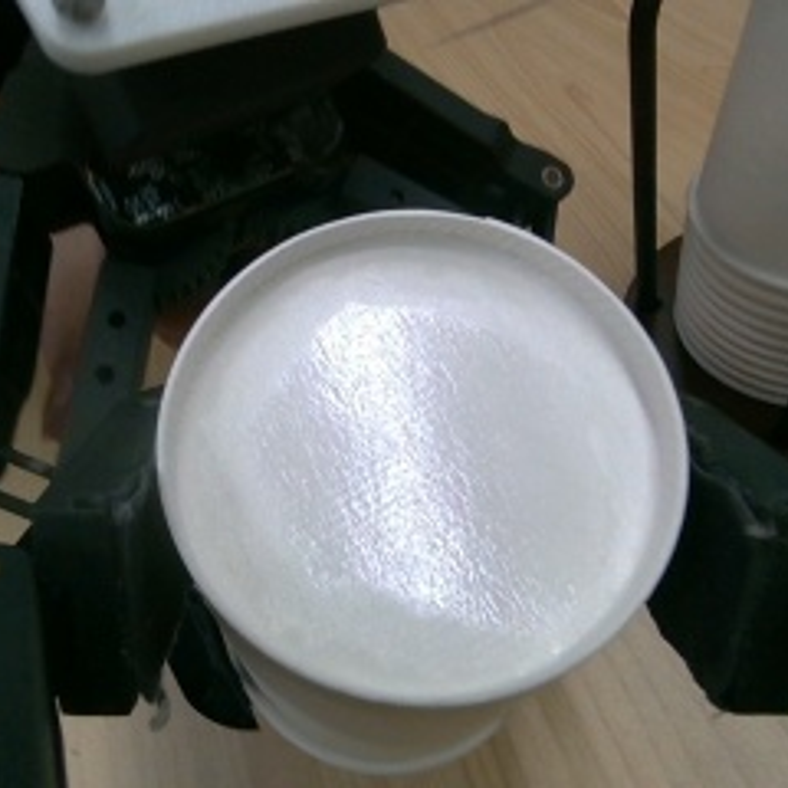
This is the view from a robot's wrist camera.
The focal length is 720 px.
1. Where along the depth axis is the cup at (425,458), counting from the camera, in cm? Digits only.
7.8
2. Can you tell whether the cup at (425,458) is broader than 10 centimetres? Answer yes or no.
No
